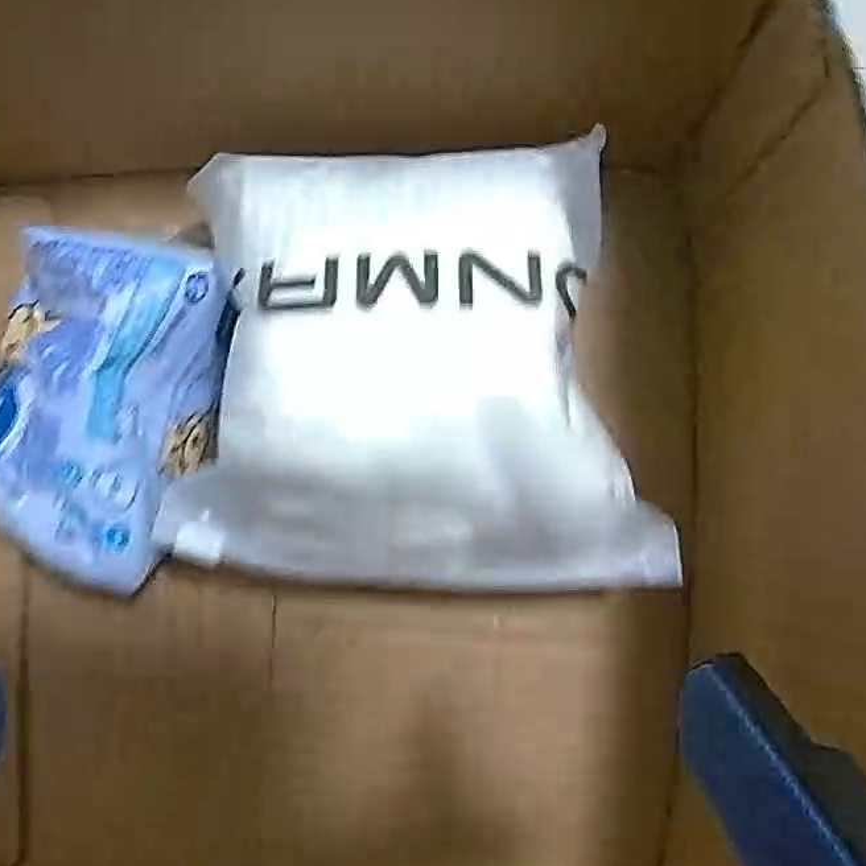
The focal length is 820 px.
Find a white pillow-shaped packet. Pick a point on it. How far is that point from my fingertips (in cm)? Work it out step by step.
Where the fingertips would meet: at (348, 652), depth ≈ 12.9 cm
White pillow-shaped packet: at (408, 425), depth ≈ 17.8 cm
Ahead = object depth - fingertip depth = 17.8 - 12.9 = 4.9 cm
Right of the fingertips ≈ 1.4 cm
Down from the fingertips ≈ -3.7 cm
Straight-line distance = sqrt(ahead^2 + right^2 + down^2) = sqrt(4.9^2 + 1.4^2 + (-3.7)^2) = 6.3 cm
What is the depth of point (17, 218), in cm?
25.7
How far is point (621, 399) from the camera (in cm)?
22.6
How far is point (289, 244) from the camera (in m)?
0.187
